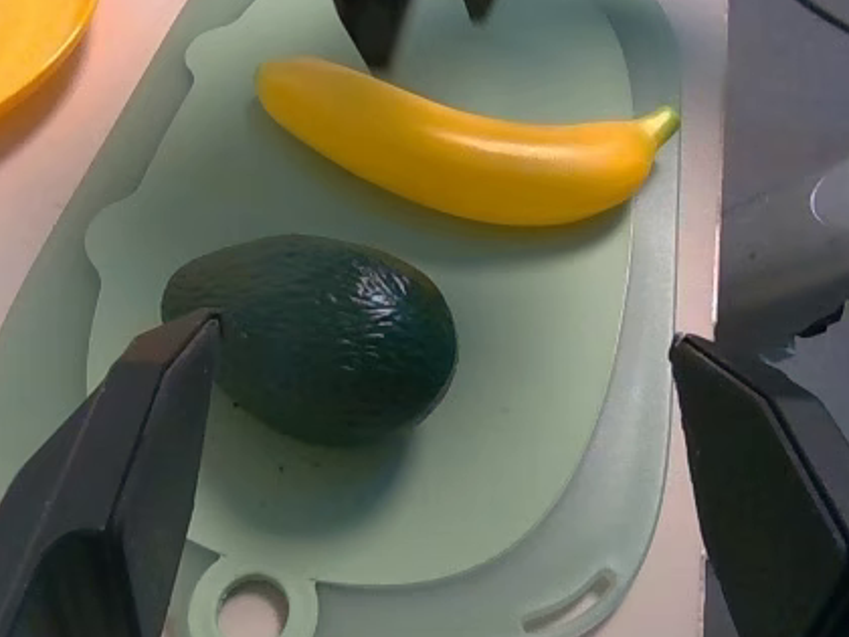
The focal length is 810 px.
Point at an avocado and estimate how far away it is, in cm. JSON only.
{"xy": [336, 330], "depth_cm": 20.8}
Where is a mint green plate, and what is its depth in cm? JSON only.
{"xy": [405, 536], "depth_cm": 23.6}
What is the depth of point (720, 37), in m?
0.359
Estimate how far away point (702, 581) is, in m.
0.227
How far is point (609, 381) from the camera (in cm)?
26.2
